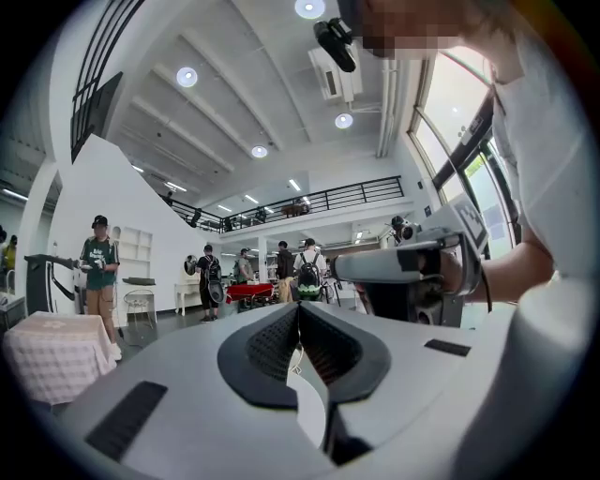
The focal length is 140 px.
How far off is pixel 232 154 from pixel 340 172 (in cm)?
464.1

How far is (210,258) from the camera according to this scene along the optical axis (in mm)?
2778

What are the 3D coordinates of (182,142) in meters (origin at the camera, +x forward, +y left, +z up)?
(3.831, 4.386, 3.561)

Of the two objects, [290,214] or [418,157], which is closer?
[418,157]

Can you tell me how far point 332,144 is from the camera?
5.079 meters

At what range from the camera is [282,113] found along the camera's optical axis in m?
3.967

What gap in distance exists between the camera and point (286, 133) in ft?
15.680

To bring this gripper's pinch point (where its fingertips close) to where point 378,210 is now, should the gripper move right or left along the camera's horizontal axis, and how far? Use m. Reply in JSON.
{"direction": "right", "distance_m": 2.627}

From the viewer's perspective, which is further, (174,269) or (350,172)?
(350,172)

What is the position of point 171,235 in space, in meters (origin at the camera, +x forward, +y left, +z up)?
(2.971, 3.345, 0.004)

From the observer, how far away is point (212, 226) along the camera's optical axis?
18.070ft

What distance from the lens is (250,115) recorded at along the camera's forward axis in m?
3.935

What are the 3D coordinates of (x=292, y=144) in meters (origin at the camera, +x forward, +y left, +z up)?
(5.323, 0.227, 3.831)

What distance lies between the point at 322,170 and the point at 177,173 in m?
6.609

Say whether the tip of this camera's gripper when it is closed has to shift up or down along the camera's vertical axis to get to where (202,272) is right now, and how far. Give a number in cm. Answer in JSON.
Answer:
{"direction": "down", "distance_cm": 73.7}

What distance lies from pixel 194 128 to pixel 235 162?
7.656 ft

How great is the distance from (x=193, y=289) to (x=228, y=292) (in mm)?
1460

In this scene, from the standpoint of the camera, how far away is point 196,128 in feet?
12.205

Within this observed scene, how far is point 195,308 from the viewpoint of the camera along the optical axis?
3.261 m

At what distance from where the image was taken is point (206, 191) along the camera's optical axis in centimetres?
638.0

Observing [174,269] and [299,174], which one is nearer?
[174,269]

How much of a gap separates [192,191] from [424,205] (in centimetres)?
968.8

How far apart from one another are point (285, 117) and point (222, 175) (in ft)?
13.209

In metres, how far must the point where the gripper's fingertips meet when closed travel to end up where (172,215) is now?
4.515

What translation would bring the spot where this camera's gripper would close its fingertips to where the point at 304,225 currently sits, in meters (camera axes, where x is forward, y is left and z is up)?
(4.799, -0.195, 0.422)
